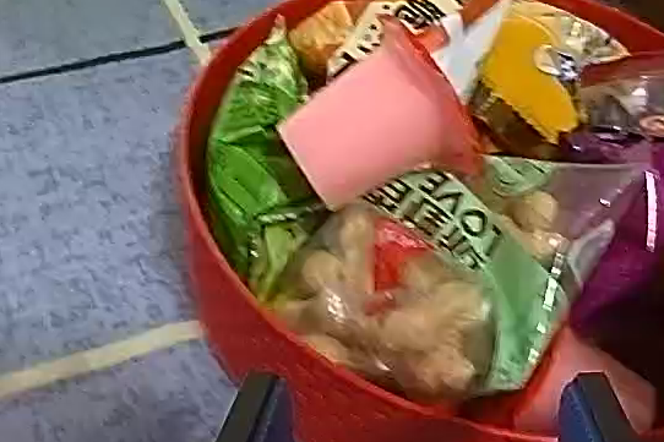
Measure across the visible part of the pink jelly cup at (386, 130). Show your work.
Real span ≈ 4.2 cm
Edge pixels: (310, 182), (451, 88)
Span in pixels = √((451 − 310)² + (182 − 88)²) = 169 px
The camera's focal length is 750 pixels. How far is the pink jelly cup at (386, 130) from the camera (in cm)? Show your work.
Distance from the camera = focal length × real span / span in pixels = 750 × 4.2 / 169 = 18.6 cm
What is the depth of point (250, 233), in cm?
20.0
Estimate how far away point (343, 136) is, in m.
0.187
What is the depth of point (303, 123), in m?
0.188
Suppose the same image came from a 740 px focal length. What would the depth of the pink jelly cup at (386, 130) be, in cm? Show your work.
Distance from the camera = focal length × real span / span in pixels = 740 × 4.2 / 169 = 18.4 cm
